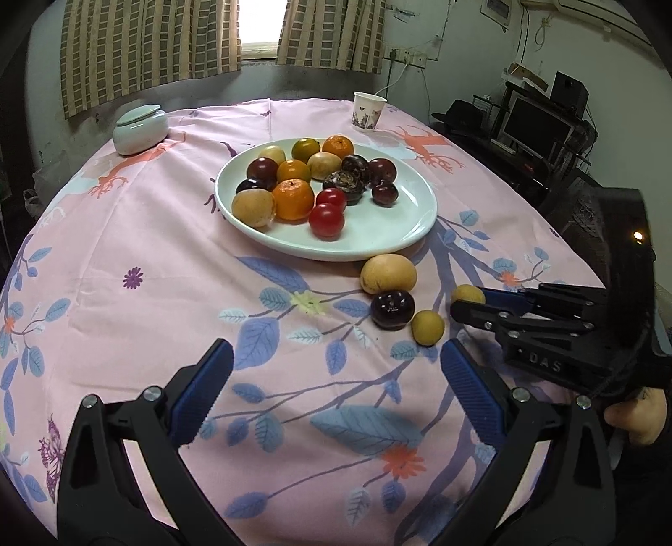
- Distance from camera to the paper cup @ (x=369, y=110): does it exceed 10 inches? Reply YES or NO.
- YES
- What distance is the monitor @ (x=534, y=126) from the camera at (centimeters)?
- 98.2 centimeters
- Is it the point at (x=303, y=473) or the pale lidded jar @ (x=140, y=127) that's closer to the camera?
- the point at (x=303, y=473)
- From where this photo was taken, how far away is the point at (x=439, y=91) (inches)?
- 44.9 inches
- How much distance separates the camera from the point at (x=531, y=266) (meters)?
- 0.266 meters
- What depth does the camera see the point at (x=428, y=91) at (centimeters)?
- 113.1 centimeters
